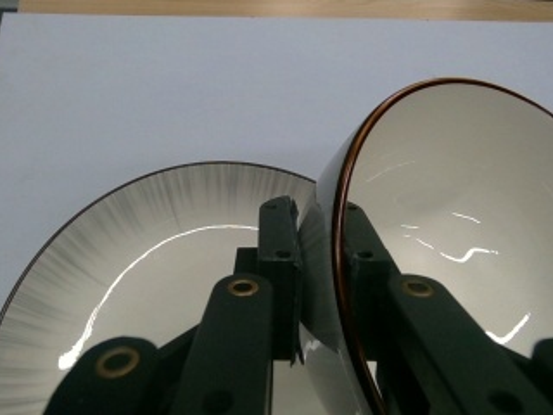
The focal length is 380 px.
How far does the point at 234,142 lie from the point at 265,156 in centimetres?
2.3

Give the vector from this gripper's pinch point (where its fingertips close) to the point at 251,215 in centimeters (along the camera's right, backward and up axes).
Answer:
(-2.1, -9.1, 0.3)

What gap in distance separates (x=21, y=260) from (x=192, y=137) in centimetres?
12.0

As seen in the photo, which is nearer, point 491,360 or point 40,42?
point 491,360

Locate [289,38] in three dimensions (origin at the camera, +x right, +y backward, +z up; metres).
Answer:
(0.012, -0.336, 0.151)

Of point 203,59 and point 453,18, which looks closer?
point 203,59

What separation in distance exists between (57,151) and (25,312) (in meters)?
0.11

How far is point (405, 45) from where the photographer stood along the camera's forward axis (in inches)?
14.43

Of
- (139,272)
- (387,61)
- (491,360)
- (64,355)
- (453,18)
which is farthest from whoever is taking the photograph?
(453,18)

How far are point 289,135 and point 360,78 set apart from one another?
0.338 ft

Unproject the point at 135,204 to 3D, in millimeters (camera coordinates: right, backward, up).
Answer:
(-69, -181, 1)

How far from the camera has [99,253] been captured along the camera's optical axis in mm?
171

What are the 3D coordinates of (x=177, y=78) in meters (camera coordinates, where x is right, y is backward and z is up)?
(-0.074, -0.278, 0.096)

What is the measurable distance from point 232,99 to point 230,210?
0.359 ft

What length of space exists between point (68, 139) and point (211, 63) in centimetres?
12.6

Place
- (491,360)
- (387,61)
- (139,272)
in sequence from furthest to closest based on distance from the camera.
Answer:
(387,61)
(139,272)
(491,360)

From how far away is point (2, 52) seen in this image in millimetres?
260

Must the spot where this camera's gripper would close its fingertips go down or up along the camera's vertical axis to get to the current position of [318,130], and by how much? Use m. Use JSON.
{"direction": "up", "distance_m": 0.063}

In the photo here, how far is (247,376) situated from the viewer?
0.05 metres

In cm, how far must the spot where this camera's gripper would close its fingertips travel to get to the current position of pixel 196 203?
9.7

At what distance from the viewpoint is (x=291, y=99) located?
28.8 centimetres

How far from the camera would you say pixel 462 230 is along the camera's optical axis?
0.13 meters

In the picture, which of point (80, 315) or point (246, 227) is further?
point (246, 227)

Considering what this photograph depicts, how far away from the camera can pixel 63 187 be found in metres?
0.21

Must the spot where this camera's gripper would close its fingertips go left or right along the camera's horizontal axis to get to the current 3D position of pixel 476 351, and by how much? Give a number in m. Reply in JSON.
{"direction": "right", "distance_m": 0.021}

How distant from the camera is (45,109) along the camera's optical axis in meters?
0.24

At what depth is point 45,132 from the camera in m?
0.23
